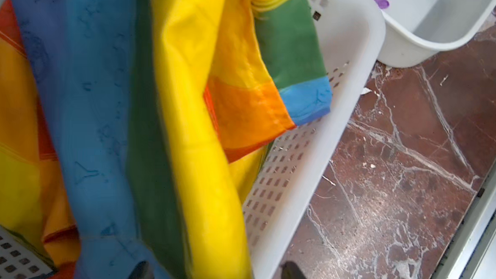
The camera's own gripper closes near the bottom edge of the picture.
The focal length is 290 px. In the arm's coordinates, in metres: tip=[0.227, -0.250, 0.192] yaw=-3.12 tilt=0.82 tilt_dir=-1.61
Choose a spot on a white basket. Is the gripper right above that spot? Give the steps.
White basket: at (343, 30)
Going straight down, the gripper lands at: (208, 244)
Offset right in the picture ≈ 0.113 m
Offset up in the picture ≈ 0.164 m
Picture right, in the arm's axes = (cos(yaw), sin(yaw)) = (cos(-3.12), sin(-3.12)) = (-1.000, -0.022)
Picture up, in the arm's axes = (-sin(yaw), cos(yaw)) = (0.022, -1.000)
Move = offset right × picture right + offset up × picture up = 0.113 × (-1.000, -0.022) + 0.164 × (0.022, -1.000) = (-0.109, -0.166) m
Target = tip + move = (0.227, -0.250) + (-0.109, -0.166) = (0.118, -0.416) m
Distance to move = √((-0.109)² + (-0.166)²) = 0.199 m
Lined up (within 0.02 m)? 0.199 ≥ 0.02, so no
